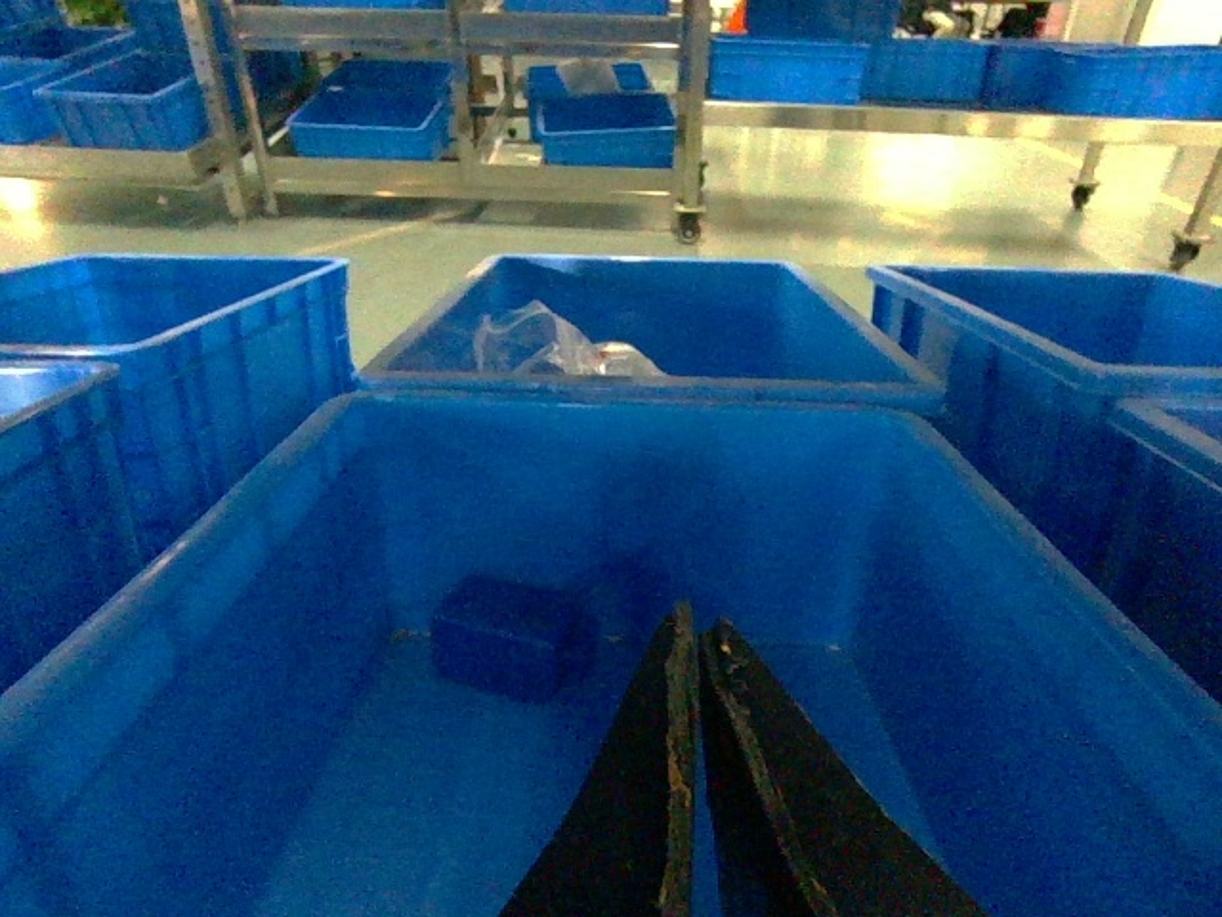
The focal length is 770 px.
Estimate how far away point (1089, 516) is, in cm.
47.5
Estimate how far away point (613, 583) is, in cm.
46.6
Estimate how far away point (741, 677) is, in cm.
8.5
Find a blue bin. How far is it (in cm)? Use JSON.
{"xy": [434, 768], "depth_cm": 38.7}
